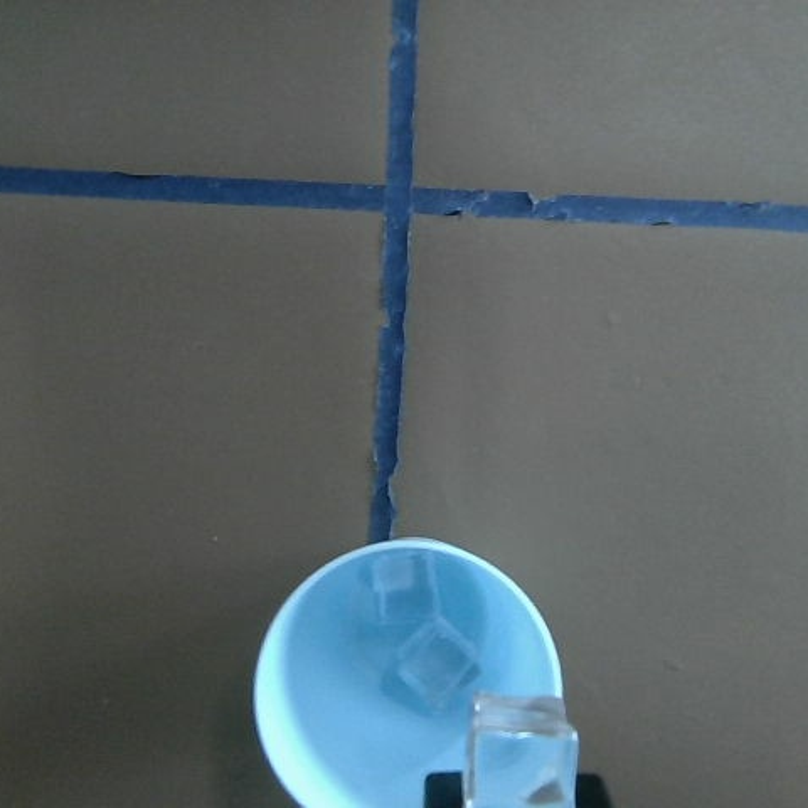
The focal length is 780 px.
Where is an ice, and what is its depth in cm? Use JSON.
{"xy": [522, 739], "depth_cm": 15.4}
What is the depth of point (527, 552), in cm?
28.1
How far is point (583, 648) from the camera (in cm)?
28.0
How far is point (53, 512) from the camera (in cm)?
28.0
